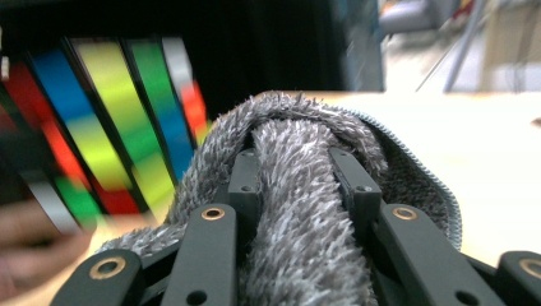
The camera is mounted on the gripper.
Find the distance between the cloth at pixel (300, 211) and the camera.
2.9 inches

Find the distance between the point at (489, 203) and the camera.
9.9 inches

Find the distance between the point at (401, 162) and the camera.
6.4 inches

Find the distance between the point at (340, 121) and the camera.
4.7 inches

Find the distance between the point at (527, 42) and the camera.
45.9 inches

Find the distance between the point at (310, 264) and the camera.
2.5 inches

